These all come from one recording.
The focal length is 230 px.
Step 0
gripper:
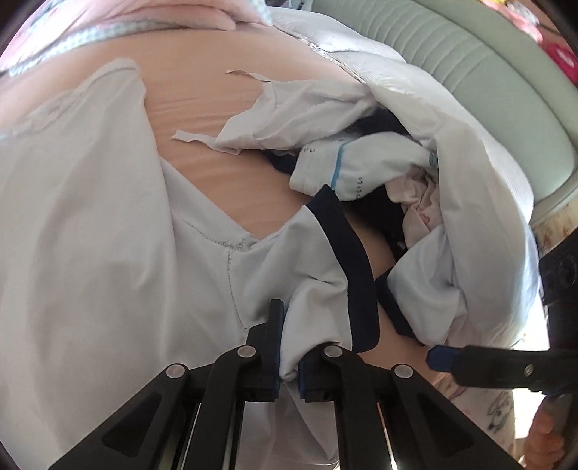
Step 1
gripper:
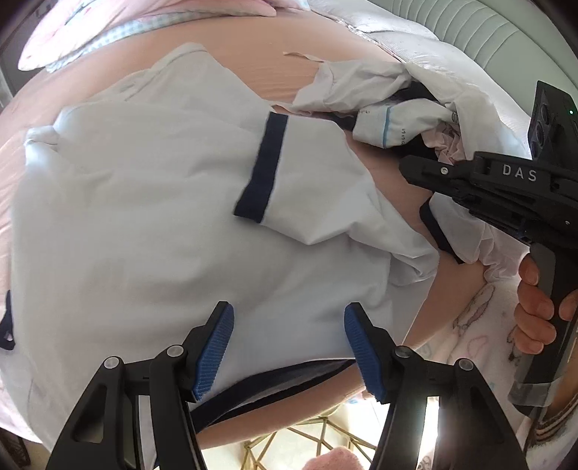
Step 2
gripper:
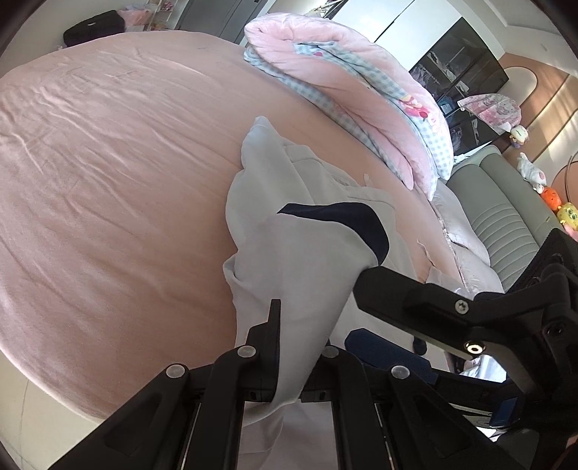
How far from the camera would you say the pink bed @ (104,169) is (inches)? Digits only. 6.9
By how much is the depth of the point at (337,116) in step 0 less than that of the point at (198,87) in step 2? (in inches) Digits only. 8.5
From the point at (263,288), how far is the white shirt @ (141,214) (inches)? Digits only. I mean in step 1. 4.0
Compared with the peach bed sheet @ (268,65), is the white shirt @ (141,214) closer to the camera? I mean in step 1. Yes
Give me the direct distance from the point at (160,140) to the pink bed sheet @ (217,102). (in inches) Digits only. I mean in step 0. 3.8
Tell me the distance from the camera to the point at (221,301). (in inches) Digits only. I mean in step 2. 6.8
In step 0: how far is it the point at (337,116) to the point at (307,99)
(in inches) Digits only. 1.4
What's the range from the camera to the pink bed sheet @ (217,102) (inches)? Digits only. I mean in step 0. 9.4
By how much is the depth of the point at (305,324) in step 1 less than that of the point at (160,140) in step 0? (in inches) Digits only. 2.2
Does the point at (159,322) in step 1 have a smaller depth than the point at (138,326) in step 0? No
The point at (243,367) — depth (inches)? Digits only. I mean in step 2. 2.8
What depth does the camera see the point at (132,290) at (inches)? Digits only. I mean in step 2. 5.4
